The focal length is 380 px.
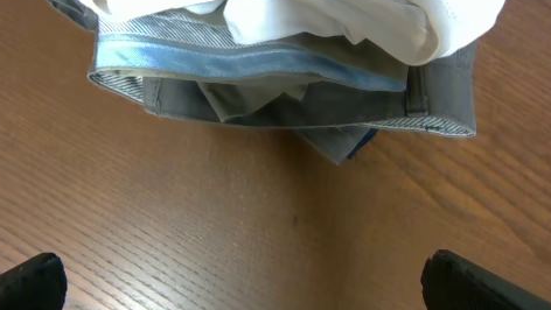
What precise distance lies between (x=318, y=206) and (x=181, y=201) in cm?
10.3

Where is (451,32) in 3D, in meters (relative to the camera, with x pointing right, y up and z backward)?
(0.092, 0.065, -0.204)

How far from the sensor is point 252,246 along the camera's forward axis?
28.5 centimetres

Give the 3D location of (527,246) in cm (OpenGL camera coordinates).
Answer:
(19.7, -7.2, -31.7)

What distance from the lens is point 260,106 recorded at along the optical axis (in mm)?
226

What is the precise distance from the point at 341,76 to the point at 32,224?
9.36 inches

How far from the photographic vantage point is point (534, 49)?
33.2cm

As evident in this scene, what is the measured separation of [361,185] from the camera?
0.986 feet

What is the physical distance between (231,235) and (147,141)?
0.311 ft

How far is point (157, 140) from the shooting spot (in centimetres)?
28.0

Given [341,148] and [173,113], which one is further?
[341,148]

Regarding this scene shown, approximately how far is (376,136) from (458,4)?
4.82 inches

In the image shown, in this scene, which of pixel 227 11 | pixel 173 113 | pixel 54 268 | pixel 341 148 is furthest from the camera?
pixel 341 148

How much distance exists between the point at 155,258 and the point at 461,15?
0.813 feet

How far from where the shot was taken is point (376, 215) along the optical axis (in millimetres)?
301

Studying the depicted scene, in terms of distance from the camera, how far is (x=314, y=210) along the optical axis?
0.294m

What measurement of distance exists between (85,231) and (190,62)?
0.155 metres

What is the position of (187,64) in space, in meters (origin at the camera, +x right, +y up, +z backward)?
(-0.048, 0.049, -0.202)

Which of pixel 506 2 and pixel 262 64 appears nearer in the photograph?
pixel 262 64

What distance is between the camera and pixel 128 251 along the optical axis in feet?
0.890

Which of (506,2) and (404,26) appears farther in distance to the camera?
(506,2)

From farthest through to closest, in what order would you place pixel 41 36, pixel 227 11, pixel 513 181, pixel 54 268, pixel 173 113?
pixel 513 181 > pixel 41 36 > pixel 173 113 > pixel 227 11 > pixel 54 268

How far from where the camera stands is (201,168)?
28.3 centimetres
